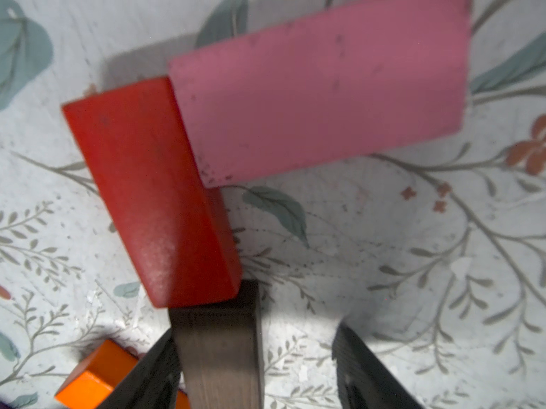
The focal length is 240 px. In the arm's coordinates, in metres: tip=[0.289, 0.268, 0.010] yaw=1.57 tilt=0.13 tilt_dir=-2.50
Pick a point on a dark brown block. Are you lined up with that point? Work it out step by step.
Dark brown block: at (223, 360)
Spot straight below the gripper: (264, 340)
Offset right in the picture ≈ -0.013 m
Offset up in the picture ≈ 0.005 m (measured in the arm's xy plane; from this camera angle, the point appears below the landing spot)
Picture right, in the arm's axes = (cos(yaw), sin(yaw)) = (cos(1.57), sin(1.57)) = (0.001, 1.000)
Picture up, in the arm's axes = (-sin(yaw), cos(yaw)) = (-1.000, 0.001)
Move = offset right × picture right + offset up × picture up = -0.013 × (0.001, 1.000) + 0.005 × (-1.000, 0.001) = (-0.005, -0.013) m
New position = tip + move = (0.289, 0.268) + (-0.005, -0.013) = (0.284, 0.255) m
Distance to move = √((-0.005)² + (-0.013)²) = 0.014 m
Lined up (within 0.02 m)? 0.014 < 0.02, so yes
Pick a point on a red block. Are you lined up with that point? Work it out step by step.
Red block: at (154, 193)
Spot straight below the gripper: (264, 340)
Offset right in the picture ≈ -0.028 m
Offset up in the picture ≈ 0.062 m
Picture right, in the arm's axes = (cos(yaw), sin(yaw)) = (cos(1.57), sin(1.57)) = (0.001, 1.000)
Picture up, in the arm's axes = (-sin(yaw), cos(yaw)) = (-1.000, 0.001)
Move = offset right × picture right + offset up × picture up = -0.028 × (0.001, 1.000) + 0.062 × (-1.000, 0.001) = (-0.062, -0.028) m
New position = tip + move = (0.289, 0.268) + (-0.062, -0.028) = (0.227, 0.240) m
Distance to move = √((-0.062)² + (-0.028)²) = 0.068 m
Lined up (within 0.02 m)? 0.068 ≥ 0.02, so no
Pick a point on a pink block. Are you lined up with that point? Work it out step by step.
Pink block: at (321, 95)
Spot straight below the gripper: (264, 340)
Offset right in the picture ≈ 0.013 m
Offset up in the picture ≈ 0.084 m
Picture right, in the arm's axes = (cos(yaw), sin(yaw)) = (cos(1.57), sin(1.57)) = (0.001, 1.000)
Picture up, in the arm's axes = (-sin(yaw), cos(yaw)) = (-1.000, 0.001)
Move = offset right × picture right + offset up × picture up = 0.013 × (0.001, 1.000) + 0.084 × (-1.000, 0.001) = (-0.084, 0.013) m
New position = tip + move = (0.289, 0.268) + (-0.084, 0.013) = (0.205, 0.281) m
Distance to move = √((-0.084)² + 0.013²) = 0.085 m
Lined up (within 0.02 m)? 0.085 ≥ 0.02, so no
